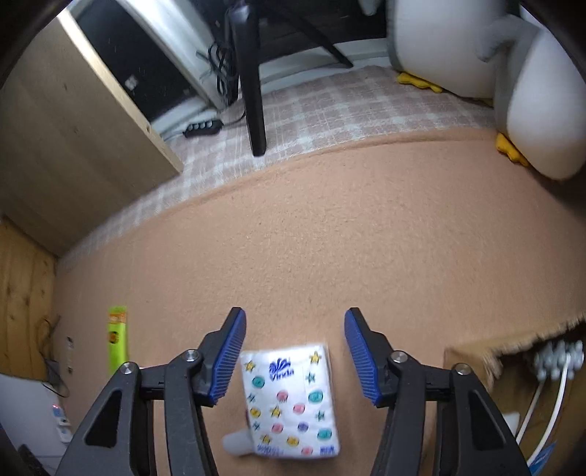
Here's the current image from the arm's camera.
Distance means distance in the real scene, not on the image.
range the spot at [315, 195] to the spot at [257, 250] - 6.3 cm
the spot at [433, 275] to the spot at [260, 349] straight line - 13.1 cm
lens-to-spot at [134, 132] distance - 18.1 cm
range the spot at [301, 306] to the spot at [134, 132] - 25.5 cm
depth of the spot at [290, 190] - 18.3 cm
depth of the spot at [301, 306] - 15.2 cm
more remote of the spot at [433, 275] and the spot at [260, 349] - The spot at [260, 349]
